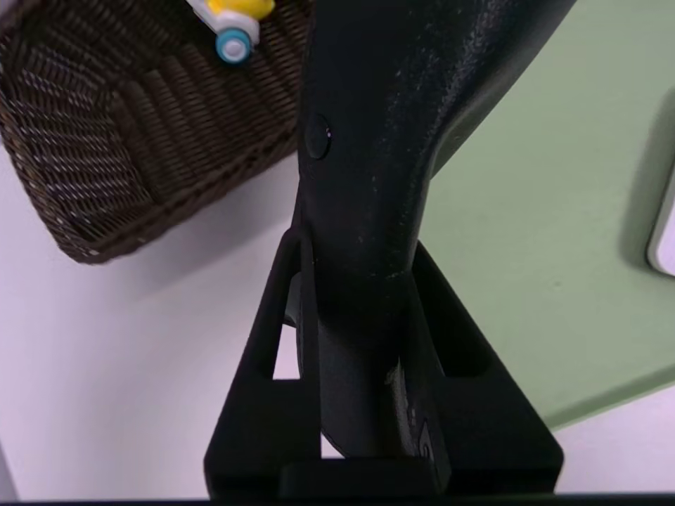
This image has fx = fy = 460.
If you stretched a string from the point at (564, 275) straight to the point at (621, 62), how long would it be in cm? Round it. 15 cm
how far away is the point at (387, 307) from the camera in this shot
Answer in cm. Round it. 10 cm
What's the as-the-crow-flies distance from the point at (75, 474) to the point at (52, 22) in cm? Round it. 38 cm
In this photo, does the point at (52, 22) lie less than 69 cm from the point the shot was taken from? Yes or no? yes
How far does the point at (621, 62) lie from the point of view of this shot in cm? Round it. 33 cm
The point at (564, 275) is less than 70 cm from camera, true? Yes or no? yes
